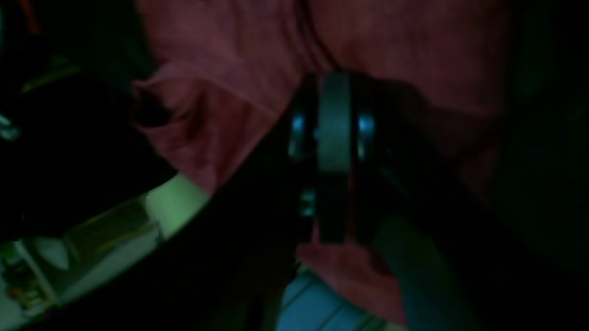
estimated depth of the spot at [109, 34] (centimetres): 34
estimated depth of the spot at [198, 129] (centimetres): 21
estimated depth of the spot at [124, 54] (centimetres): 33
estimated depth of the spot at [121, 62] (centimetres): 35
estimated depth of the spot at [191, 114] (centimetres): 20
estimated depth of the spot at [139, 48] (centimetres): 31
